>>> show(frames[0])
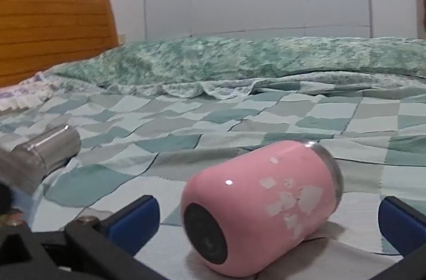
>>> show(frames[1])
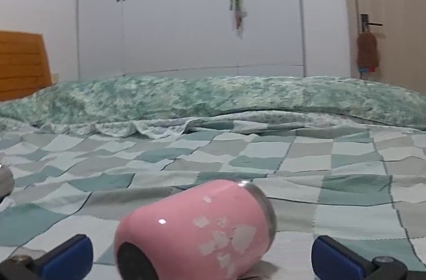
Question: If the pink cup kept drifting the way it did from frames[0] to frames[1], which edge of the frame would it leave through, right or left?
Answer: left

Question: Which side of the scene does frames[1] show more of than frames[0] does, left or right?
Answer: right

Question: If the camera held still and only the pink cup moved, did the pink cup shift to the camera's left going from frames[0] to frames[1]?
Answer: yes

